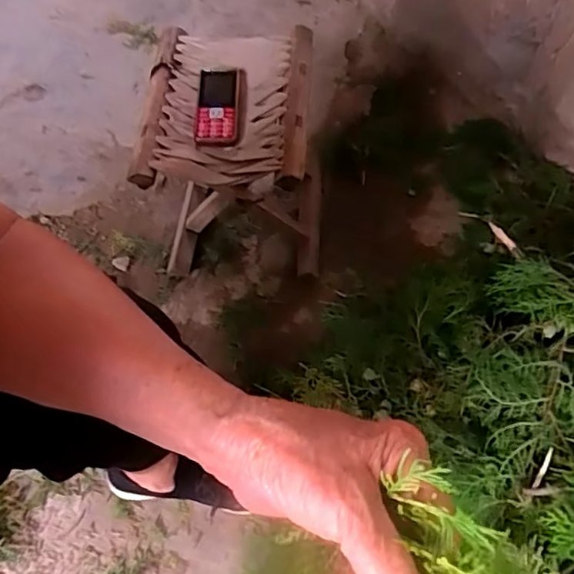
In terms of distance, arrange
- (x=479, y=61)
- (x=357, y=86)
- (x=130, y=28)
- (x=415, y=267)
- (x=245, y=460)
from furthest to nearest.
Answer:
(x=130, y=28), (x=357, y=86), (x=479, y=61), (x=415, y=267), (x=245, y=460)

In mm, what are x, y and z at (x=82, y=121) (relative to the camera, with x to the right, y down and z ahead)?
(-413, -334, 1135)

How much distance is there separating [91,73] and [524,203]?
3.014 feet

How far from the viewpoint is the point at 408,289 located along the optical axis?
84.8 cm

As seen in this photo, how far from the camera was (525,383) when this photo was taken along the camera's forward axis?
0.692 m

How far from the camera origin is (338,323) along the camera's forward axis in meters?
0.863

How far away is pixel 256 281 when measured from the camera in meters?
0.918

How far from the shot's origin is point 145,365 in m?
0.282

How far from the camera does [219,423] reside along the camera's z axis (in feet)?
0.848

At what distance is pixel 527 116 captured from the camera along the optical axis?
1.013 meters

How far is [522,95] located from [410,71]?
0.240 meters

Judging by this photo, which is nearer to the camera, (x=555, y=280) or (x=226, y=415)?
(x=226, y=415)

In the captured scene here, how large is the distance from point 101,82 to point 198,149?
0.589 metres

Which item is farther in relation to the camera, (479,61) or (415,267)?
(479,61)

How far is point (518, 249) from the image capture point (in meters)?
0.748

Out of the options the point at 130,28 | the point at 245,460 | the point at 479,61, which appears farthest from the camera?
the point at 130,28

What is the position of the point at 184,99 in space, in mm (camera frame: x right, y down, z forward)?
(-142, -259, 776)

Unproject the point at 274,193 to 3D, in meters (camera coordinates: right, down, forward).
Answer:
(-0.022, -0.166, 0.994)

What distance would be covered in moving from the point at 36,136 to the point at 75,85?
169 millimetres

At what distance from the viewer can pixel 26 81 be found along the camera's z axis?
3.971 ft

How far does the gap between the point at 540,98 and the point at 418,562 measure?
95.6cm

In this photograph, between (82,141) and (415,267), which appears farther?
(82,141)

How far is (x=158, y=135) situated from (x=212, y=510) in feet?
1.613
